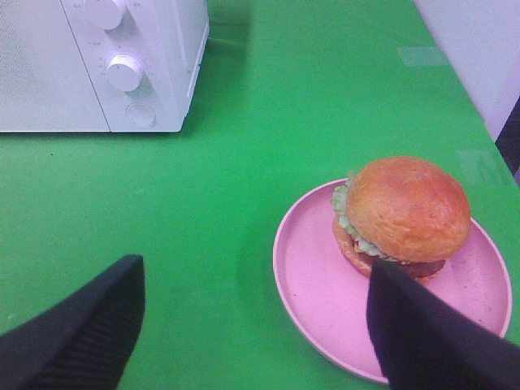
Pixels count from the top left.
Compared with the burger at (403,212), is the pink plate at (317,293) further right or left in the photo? left
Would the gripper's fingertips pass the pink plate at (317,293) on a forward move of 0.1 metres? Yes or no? no
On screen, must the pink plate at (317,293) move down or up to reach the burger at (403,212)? up
